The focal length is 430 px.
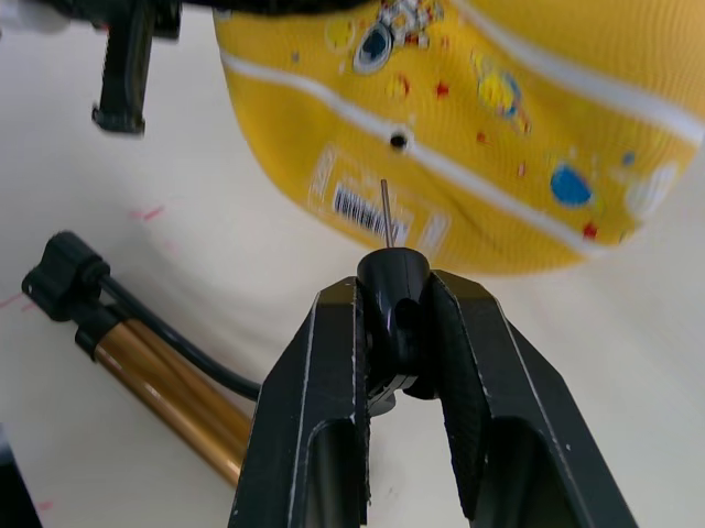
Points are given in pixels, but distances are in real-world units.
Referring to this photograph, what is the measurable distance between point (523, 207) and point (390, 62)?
59 millimetres

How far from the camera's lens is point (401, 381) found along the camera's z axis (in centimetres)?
8.5

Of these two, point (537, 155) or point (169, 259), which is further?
point (169, 259)

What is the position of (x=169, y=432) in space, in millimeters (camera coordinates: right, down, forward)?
(-98, 92, 228)

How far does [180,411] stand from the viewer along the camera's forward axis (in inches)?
7.92

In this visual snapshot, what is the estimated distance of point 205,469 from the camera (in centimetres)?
22.3

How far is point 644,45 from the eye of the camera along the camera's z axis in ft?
0.323

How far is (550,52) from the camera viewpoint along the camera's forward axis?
0.357ft

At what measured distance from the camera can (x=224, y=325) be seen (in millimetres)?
233

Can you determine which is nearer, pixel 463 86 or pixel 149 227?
pixel 463 86

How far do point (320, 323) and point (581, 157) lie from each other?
8.9 cm

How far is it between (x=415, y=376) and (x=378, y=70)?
9.3 cm

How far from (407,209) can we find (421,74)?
0.137 feet

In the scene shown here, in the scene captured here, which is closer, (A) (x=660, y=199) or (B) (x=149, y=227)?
(A) (x=660, y=199)

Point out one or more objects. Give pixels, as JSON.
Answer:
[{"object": "needle", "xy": [387, 215]}]

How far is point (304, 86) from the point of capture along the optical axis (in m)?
0.143

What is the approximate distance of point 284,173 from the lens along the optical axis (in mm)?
162

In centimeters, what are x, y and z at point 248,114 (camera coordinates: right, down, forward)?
(-3.8, -5.3, 15.7)
